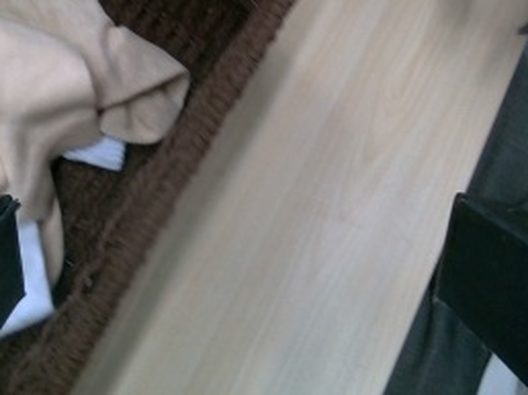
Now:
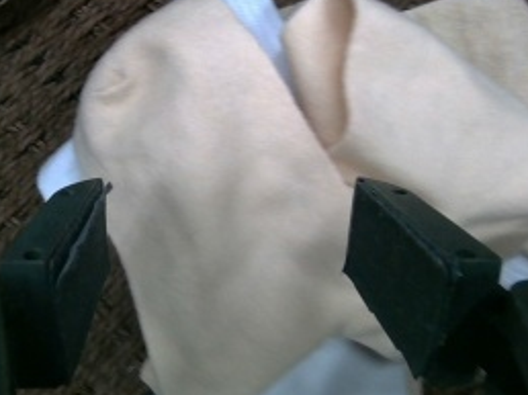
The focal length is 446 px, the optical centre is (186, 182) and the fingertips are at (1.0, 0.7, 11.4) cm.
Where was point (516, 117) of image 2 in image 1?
[41, 47]
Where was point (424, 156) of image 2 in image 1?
out of view
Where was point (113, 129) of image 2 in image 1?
out of view
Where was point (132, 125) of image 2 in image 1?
out of view
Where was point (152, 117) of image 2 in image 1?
out of view
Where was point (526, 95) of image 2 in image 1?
[73, 32]
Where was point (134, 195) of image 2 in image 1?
out of view
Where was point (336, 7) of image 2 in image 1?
out of view
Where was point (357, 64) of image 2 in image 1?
out of view
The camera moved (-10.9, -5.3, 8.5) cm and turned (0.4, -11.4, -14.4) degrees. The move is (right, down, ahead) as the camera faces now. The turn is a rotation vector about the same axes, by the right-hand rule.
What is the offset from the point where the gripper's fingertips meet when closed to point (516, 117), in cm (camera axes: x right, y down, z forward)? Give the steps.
Same point in image 1: (41, 47)
Lens distortion: small
Corrected for the turn = (41, 47) rotated by (-0.4, 11.4, 14.4) degrees = (169, 35)
Parallax in x = 169 − 516 = -347 px
Pixels from centre = 169 − 186 = -17 px
Depth = (focal length × move right − pixels from centre × move ahead) ÷ parallax = (446 × (-10.9) − (-17) × 8.5) ÷ (-347) = (-4861.4 − (-144.5)) ÷ (-347) = -4716.9 ÷ (-347) = 13.6 cm
Right of the camera = (x − centre x) × depth ÷ focal length = (516 − 186) × 13.6 ÷ 446 = 10.1 cm
Down from the camera = (y − centre y) × depth ÷ focal length = (117 − 182) × 13.6 ÷ 446 = -2.0 cm
From the fingertips = (right, down, depth) − fingertips = (10.1, -2.0, 13.6) − (1.0, 0.7, 11.4) = (9.1, -2.7, 2.2) cm
Would closing now pinch that exact spot? no
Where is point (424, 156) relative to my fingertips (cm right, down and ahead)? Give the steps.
Same point in image 1: out of view, so can't triangulate
Estimated depth ≈ 12.8 cm
Right of the camera = (x − centre x) × depth ÷ focal length = (424 − 186) × 12.8 ÷ 446 = 6.8 cm
Down from the camera = (y − centre y) × depth ÷ focal length = (156 − 182) × 12.8 ÷ 446 = -0.7 cm
From the fingertips = (right, down, depth) − fingertips = (6.8, -0.7, 12.8) − (1.0, 0.7, 11.4) = (5.8, -1.4, 1.4) cm
Would closing now pinch that exact spot? no
